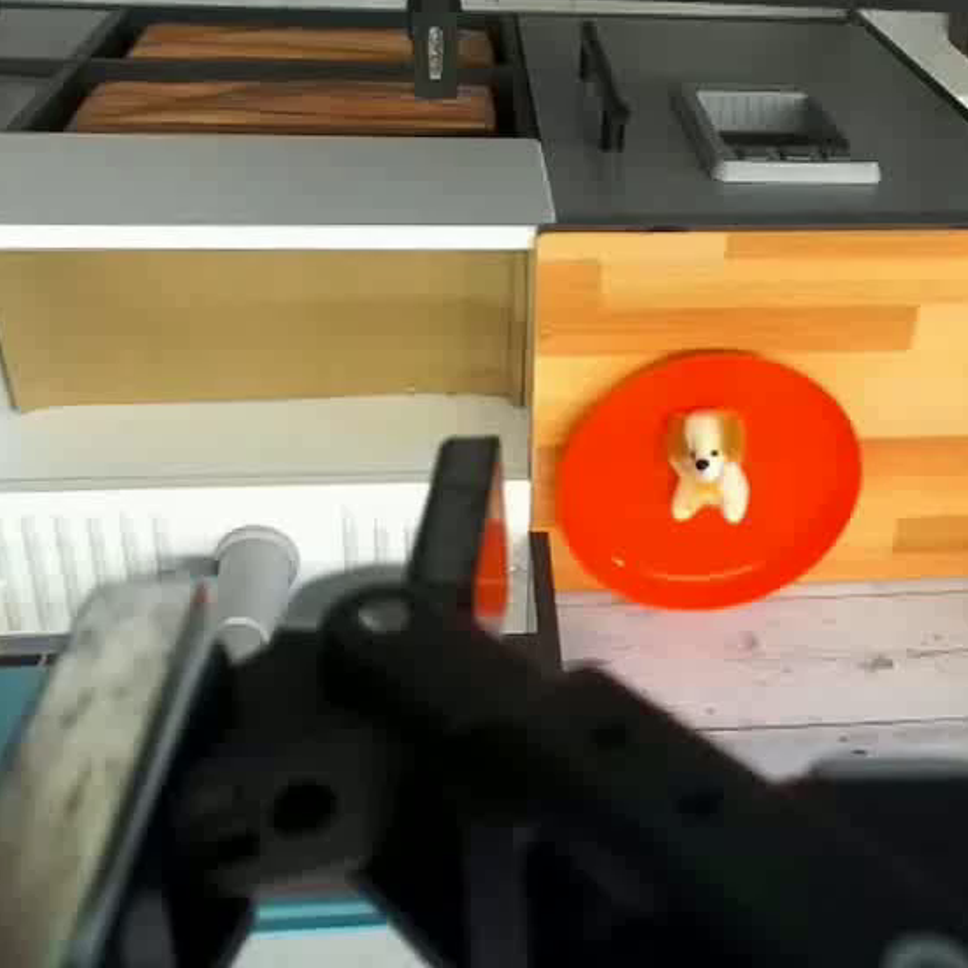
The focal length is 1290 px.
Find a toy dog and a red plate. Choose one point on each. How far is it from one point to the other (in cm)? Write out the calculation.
Toy dog: at (705, 443), depth ≈ 73.9 cm
Red plate: at (705, 561), depth ≈ 80.3 cm
Difference across the image ≈ 7.9 cm
Depth difference = 80.3 - 73.9 = 6.4 cm
Straight-line distance = √(difference across the image² + depth difference²) = √(7.9² + 6.4²) = 10.2 cm
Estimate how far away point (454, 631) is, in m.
0.111
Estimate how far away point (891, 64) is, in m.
1.040
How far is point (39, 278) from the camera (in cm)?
78.1
